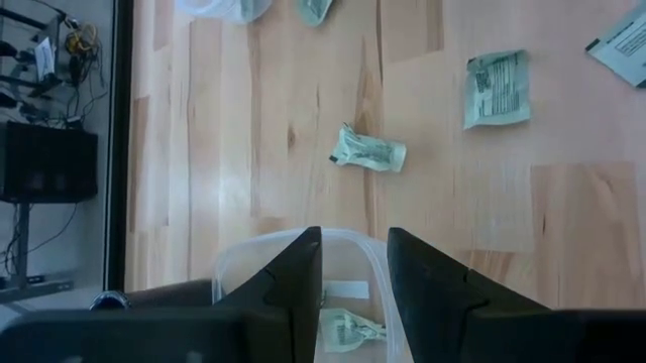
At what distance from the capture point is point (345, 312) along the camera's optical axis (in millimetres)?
231

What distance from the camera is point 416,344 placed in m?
0.081

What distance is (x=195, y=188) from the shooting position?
13.59 inches

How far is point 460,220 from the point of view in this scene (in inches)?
7.85

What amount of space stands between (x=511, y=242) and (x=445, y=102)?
0.306 ft

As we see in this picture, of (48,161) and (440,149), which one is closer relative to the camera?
(440,149)

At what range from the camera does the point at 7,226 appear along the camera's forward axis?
2407mm

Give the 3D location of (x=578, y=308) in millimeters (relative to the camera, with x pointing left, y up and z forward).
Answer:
(-130, -63, 166)

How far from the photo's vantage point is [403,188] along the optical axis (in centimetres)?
22.1

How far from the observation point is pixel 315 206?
0.259 m

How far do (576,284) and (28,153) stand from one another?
2.748 meters

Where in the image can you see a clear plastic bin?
(227, 277)

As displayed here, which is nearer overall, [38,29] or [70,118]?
[70,118]

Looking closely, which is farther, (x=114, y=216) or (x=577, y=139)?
(x=114, y=216)

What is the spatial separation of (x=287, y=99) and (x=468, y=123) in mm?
151

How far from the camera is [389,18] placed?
23.2 cm

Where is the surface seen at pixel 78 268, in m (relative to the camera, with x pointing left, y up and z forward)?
(1.879, -0.637, 2.452)

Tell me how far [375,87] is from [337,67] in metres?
0.039
